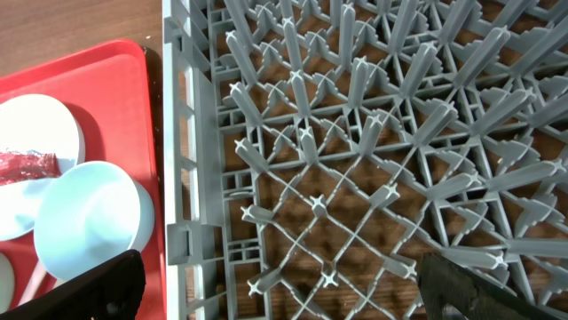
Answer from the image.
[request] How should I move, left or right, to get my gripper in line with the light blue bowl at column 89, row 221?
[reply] Left
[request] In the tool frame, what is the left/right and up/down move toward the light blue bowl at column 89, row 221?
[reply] 22 centimeters left / 13 centimeters down
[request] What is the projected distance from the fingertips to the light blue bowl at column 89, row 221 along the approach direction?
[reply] About 19 centimeters
